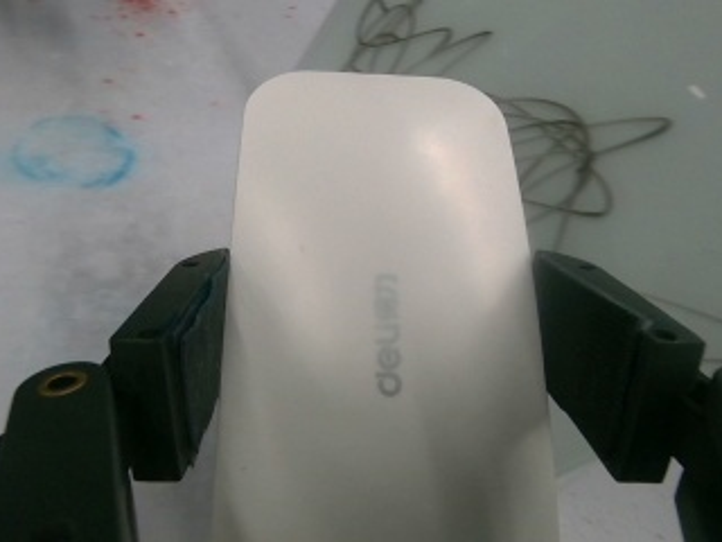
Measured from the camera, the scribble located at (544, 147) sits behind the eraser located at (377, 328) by 7.6 centimetres.
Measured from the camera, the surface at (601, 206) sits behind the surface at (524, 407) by 6.5 centimetres.
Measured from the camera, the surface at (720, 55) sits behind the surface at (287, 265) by 4.1 centimetres.
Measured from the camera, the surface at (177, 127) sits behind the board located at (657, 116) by 9.3 centimetres.
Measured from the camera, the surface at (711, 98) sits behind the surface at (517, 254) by 3.7 centimetres.
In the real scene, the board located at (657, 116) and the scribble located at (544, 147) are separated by 3.3 centimetres, point to point.
